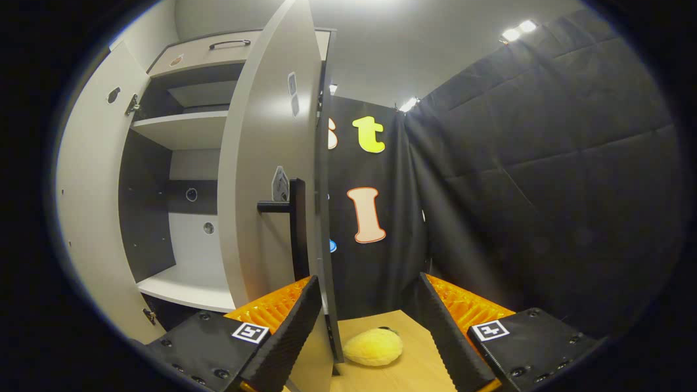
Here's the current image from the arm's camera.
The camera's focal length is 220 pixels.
What distance is there between the spot at pixel column 385, row 148 and the yellow lemon-like toy at column 372, row 347?
=> roughly 1.014 m
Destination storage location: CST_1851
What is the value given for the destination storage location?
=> CST_1851
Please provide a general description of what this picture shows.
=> A fisheye view from a gripper shows an open, light-coloured cabinet on the left, a yellow object on a wooden surface below, and dark curtains bearing colourful cut-out letters behind.
So which is further, the spot at pixel column 491, row 325 or the spot at pixel column 385, row 148?
=> The farther one is the spot at pixel column 385, row 148.
Give the depth of the yellow lemon-like toy at column 372, row 347 relative to the camera.
=> Maybe 0.448 m.
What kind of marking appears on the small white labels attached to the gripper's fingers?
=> The labels bear black-and-white, square fiducial-style markings.
